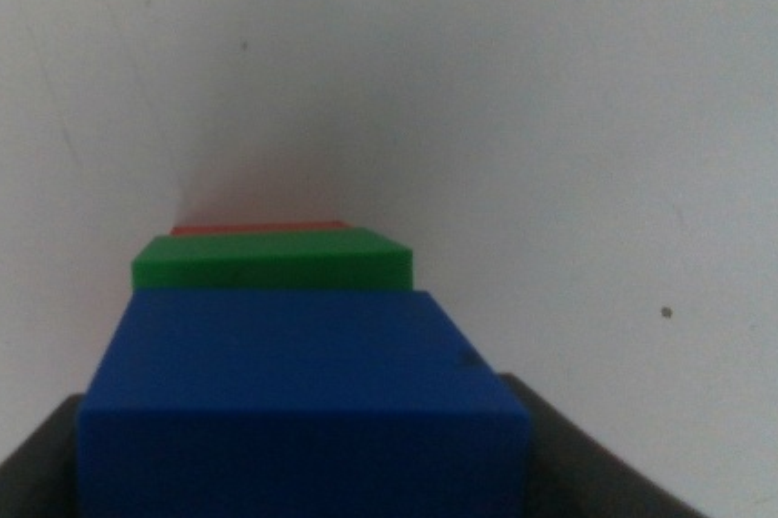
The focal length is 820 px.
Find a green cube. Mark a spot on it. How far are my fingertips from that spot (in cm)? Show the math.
Where the fingertips would meet: at (301, 436), depth ≈ 11.9 cm
Green cube: at (346, 259), depth ≈ 17.1 cm
Forward = object depth - fingertip depth = 17.1 - 11.9 = 5.2 cm
Right of the fingertips ≈ 1.1 cm
Down from the fingertips ≈ -2.4 cm
Total distance = sqrt(forward^2 + right^2 + down^2) = sqrt(5.2^2 + 1.1^2 + (-2.4)^2) = 5.8 cm
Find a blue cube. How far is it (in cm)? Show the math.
Location: (306, 426)
Opposite edges: (79, 425), (528, 425)
Apparent span = 528 - 79 = 449 px
Actual span ≈ 5.3 cm
Depth = focal length * actual span / apparent span = 820 * 5.3 / 449 = 9.7 cm
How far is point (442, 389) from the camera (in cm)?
10.5
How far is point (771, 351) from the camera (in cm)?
24.2
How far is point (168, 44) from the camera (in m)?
0.233
